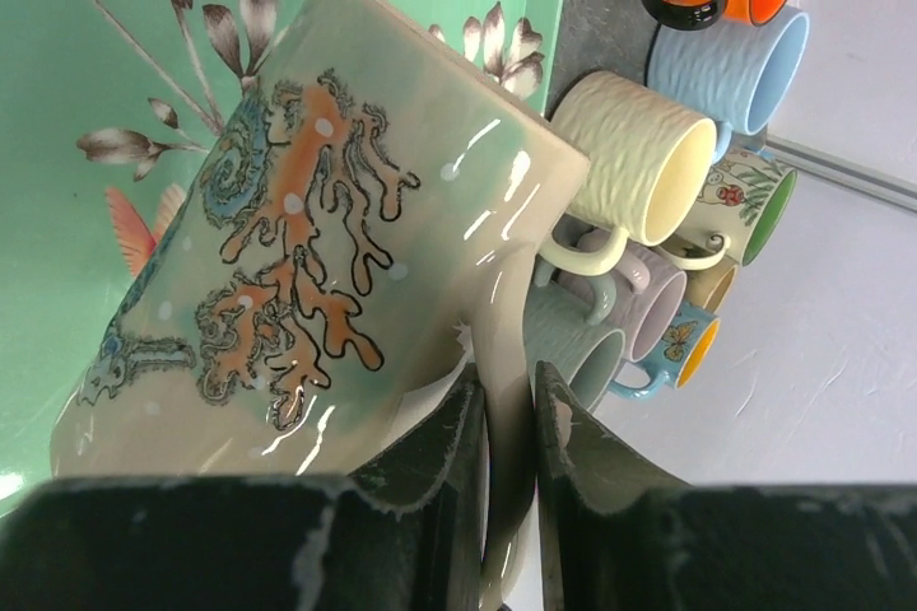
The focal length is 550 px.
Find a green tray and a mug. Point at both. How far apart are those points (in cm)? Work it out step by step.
Green tray: at (78, 57), depth ≈ 15.7 cm
Mug: at (645, 139), depth ≈ 33.0 cm
Difference in the image plane ≈ 20.5 cm
Depth difference = 33.0 − 15.7 = 17.3 cm
Straight-line distance = √(difference in the image plane² + depth difference²) = √(20.5² + 17.3²) = 26.8 cm
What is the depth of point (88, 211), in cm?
17.7
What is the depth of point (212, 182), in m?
0.133
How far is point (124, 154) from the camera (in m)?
0.177
